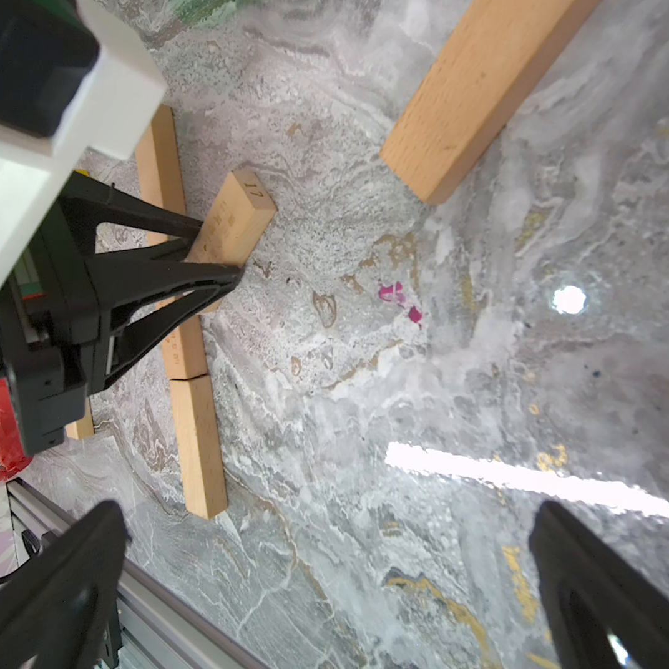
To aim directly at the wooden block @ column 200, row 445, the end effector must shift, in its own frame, down.
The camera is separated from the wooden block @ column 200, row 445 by 0.242 m.
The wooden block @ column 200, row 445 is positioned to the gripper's left.
